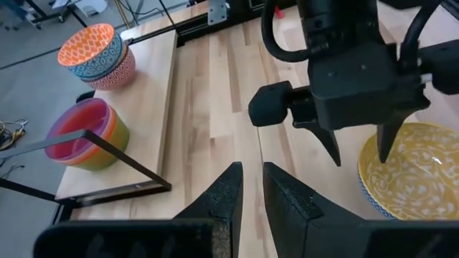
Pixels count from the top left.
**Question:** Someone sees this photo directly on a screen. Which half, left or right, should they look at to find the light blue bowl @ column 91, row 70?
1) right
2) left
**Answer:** 2)

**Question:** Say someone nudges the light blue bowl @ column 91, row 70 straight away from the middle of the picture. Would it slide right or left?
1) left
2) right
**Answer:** 1)

